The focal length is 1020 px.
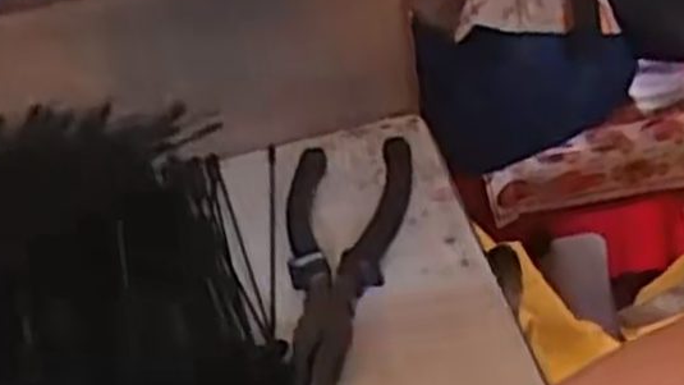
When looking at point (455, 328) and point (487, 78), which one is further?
point (487, 78)

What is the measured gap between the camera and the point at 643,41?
1.04m

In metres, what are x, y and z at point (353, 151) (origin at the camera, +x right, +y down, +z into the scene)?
(0.007, -0.023, 0.581)

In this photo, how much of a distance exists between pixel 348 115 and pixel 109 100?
0.13 metres

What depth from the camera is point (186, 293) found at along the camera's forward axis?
0.49 meters

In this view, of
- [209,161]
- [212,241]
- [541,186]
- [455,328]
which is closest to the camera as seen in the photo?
[455,328]

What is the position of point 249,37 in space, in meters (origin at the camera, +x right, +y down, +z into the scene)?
(-0.050, -0.083, 0.564)

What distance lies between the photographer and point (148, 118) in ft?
1.88

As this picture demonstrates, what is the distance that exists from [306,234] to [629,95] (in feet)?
2.21

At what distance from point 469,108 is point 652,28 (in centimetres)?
21.2

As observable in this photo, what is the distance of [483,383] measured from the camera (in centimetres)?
41.7

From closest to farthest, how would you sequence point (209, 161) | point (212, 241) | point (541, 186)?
point (212, 241)
point (209, 161)
point (541, 186)

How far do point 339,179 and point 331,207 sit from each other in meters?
0.02

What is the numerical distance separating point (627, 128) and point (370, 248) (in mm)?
621

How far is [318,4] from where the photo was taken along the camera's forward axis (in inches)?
22.22

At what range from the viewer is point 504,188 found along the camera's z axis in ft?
3.41

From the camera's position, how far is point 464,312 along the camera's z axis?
457 millimetres

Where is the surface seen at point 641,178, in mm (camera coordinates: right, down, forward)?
(307, -14, 1057)

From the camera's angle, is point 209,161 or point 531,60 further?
point 531,60

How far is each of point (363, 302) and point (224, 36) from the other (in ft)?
0.59

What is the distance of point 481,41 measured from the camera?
949 millimetres

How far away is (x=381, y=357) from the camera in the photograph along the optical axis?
43.3 cm
